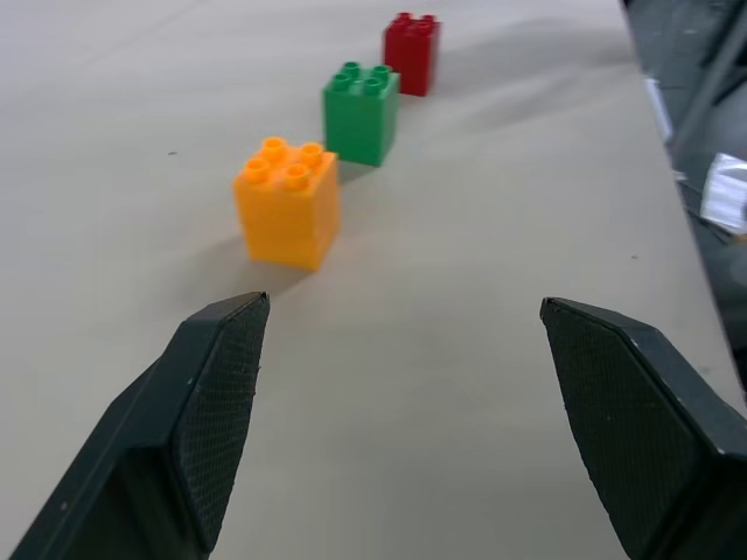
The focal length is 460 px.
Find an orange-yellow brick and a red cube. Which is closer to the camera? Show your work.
Orange-yellow brick: at (286, 193), depth ≈ 16.8 cm
Red cube: at (411, 37), depth ≈ 27.7 cm
Comparison: 16.8 < 27.7
Closer: orange-yellow brick
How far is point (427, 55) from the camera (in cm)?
28.3
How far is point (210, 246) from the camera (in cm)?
19.9
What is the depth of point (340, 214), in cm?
21.3
